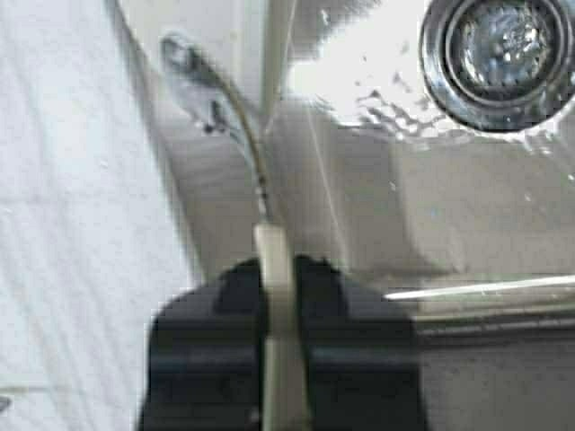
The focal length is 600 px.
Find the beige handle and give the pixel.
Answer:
(274,270)

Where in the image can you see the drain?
(499, 55)

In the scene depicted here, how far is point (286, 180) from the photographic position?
411 millimetres
